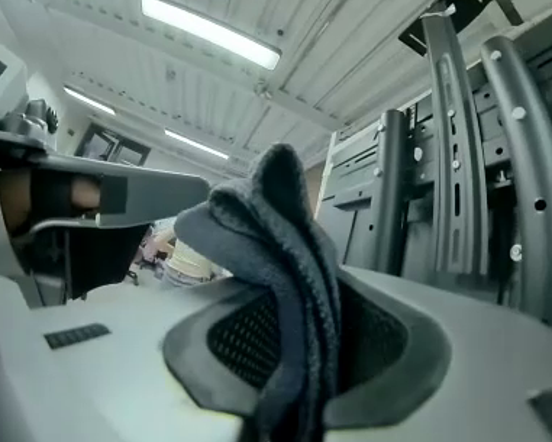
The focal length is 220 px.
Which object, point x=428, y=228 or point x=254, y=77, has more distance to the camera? point x=254, y=77
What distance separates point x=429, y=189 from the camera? 0.27 m
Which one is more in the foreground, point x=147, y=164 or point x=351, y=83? point x=351, y=83
